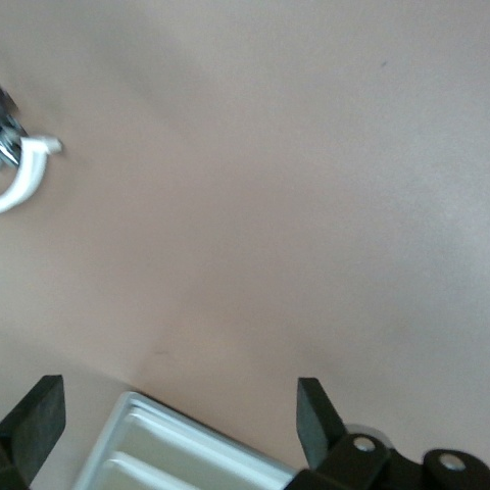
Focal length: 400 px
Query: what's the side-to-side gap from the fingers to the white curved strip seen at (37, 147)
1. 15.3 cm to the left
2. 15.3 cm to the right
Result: 1
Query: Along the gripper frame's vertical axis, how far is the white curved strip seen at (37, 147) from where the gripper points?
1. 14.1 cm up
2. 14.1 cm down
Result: 1
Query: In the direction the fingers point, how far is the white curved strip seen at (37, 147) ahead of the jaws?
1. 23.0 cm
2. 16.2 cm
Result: 1
